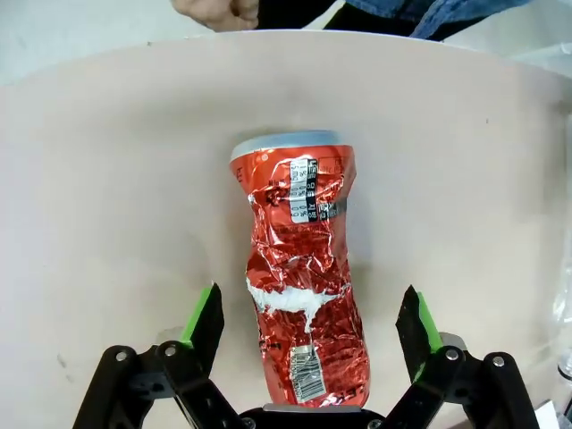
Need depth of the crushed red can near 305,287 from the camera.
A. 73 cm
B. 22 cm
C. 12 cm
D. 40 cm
C
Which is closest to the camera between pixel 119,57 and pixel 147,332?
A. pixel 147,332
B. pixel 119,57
B
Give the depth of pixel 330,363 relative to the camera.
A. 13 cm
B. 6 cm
A
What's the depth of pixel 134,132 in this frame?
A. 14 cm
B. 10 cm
A
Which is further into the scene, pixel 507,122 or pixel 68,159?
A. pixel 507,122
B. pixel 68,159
A
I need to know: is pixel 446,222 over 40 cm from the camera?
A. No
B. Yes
A
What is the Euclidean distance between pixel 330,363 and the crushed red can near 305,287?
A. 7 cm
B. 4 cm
B
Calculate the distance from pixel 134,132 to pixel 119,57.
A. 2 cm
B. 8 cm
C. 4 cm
C
